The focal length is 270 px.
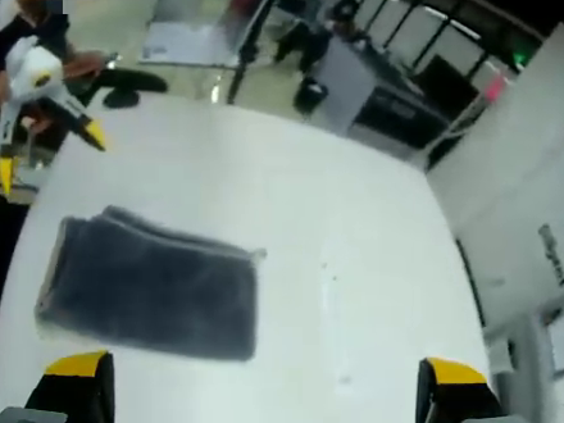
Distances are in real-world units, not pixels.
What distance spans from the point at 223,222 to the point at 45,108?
0.368 meters

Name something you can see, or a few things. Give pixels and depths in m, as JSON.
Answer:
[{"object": "towel", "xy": [151, 289], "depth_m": 0.344}]

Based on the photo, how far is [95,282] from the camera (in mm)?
314

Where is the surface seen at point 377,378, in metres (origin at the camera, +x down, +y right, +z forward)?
(0.309, 0.190, 0.422)

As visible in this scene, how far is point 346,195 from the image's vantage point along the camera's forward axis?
0.690 metres

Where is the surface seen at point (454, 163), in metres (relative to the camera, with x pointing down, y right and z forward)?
(-0.517, 1.734, 2.309)

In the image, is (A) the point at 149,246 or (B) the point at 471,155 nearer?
(A) the point at 149,246

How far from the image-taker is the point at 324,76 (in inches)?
102.03

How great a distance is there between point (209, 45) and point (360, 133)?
77.49 inches

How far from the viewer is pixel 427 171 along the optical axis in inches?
102.51

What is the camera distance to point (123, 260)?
0.352 meters

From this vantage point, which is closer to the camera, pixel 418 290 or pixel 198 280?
pixel 198 280

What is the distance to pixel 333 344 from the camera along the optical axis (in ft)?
1.421

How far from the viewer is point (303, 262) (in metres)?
0.512

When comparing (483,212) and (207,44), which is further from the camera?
(483,212)

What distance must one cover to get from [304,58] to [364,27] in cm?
244.3

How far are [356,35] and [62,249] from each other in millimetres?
3103

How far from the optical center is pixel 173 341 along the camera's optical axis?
321 mm
